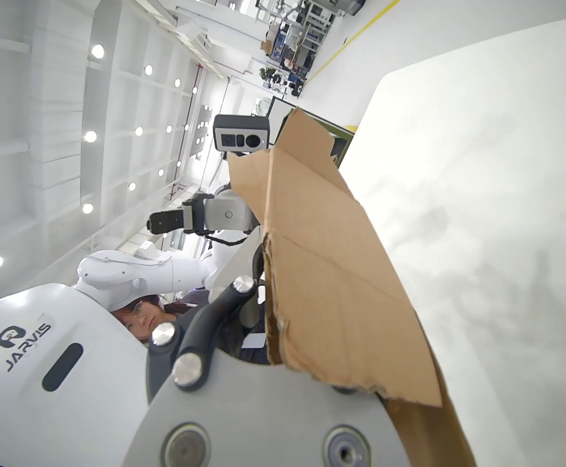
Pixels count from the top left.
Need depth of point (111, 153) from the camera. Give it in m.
About 4.744m from the camera.

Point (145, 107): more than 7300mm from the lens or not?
No.

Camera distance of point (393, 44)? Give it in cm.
Estimated at 166.0cm.

